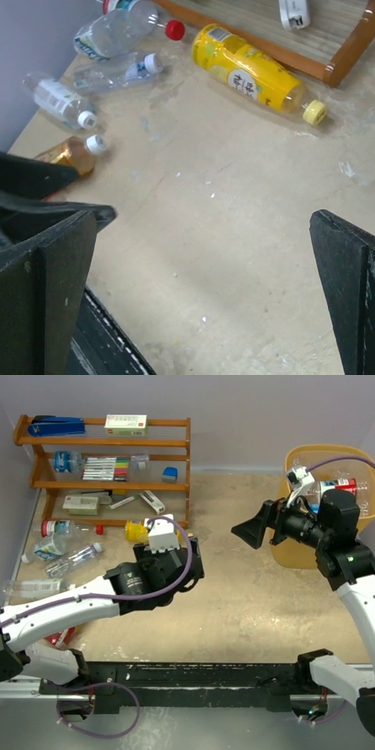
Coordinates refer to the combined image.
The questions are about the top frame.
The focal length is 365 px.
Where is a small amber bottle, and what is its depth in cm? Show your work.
Position in the image: (66, 152)
Endpoints: (65, 141), (84, 176)
Size in pixels = √((84 − 65)² + (176 − 141)²) = 40 px
Real size ≈ 6.7 cm
Depth = focal length × real size ÷ size in pixels = 365 × 6.7 ÷ 40 = 61.1 cm
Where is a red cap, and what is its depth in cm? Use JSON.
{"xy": [175, 30], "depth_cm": 60.7}
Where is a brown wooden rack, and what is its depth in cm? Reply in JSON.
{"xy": [348, 30], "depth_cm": 49.6}
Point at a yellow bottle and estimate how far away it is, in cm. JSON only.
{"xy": [250, 76], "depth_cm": 48.4}
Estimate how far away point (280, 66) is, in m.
0.479
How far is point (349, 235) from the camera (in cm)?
11.1
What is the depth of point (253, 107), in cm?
53.4
